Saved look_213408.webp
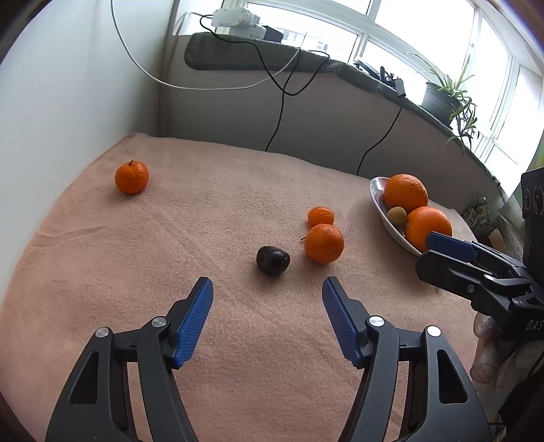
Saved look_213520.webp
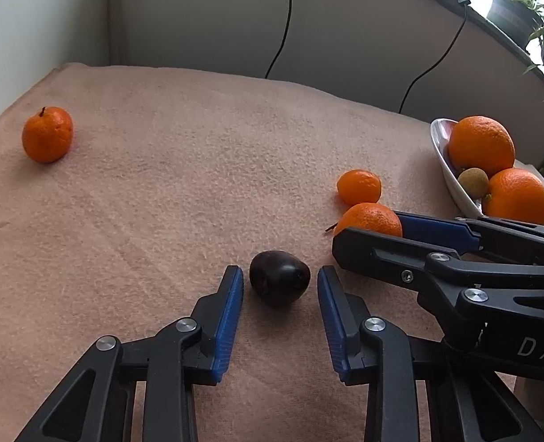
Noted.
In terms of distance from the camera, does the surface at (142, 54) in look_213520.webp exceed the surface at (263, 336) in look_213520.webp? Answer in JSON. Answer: {"answer": true}
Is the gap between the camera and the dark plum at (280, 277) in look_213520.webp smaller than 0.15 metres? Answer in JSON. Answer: {"answer": true}
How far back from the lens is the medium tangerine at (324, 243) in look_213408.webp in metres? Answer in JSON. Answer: {"answer_m": 0.175}
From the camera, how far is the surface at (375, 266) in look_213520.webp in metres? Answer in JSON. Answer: {"answer_m": 0.104}
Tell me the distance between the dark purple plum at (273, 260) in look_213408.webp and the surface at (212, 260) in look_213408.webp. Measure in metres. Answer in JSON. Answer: {"answer_m": 0.050}
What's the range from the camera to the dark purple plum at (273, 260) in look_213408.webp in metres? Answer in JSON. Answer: {"answer_m": 0.162}
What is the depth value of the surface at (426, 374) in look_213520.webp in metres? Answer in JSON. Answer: {"answer_m": 0.062}
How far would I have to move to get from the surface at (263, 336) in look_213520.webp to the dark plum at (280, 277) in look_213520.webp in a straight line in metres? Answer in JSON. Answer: {"answer_m": 0.029}
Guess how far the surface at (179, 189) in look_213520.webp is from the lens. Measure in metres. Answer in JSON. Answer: {"answer_m": 0.151}
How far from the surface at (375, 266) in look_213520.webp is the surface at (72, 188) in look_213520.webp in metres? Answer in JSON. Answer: {"answer_m": 0.168}
